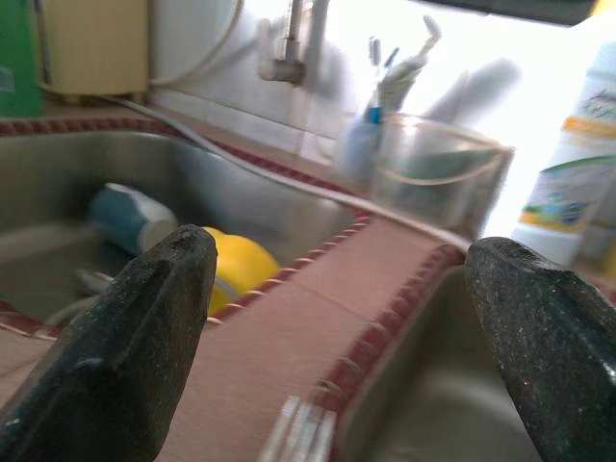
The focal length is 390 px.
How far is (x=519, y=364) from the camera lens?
77 mm

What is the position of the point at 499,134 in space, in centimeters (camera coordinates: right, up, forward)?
(20.7, 10.1, 41.8)

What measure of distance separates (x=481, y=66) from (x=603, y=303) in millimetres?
412

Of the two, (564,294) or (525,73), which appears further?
(525,73)

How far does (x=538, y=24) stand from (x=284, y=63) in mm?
275

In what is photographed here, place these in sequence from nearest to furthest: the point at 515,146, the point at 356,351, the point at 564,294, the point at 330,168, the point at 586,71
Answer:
1. the point at 564,294
2. the point at 356,351
3. the point at 586,71
4. the point at 515,146
5. the point at 330,168

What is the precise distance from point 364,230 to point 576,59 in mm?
210

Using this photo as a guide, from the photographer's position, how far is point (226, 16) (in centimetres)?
56.2

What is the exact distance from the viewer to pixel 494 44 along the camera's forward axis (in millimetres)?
399

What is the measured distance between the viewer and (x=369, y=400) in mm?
207

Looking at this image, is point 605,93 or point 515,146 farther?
point 515,146

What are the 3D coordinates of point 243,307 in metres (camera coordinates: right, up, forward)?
(-0.037, -0.047, 0.227)

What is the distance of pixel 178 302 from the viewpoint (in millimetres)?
74

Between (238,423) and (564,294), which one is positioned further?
(238,423)

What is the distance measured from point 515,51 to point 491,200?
0.159 metres

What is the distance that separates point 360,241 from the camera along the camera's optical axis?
0.338 m

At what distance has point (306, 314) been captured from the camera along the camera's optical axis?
231 millimetres

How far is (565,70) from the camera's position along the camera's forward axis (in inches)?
11.82

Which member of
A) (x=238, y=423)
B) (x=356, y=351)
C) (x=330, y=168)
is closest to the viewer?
(x=238, y=423)

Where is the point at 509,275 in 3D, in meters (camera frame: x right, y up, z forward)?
(0.042, -0.010, 0.080)

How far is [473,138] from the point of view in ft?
1.116

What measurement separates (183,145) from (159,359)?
52.3 cm
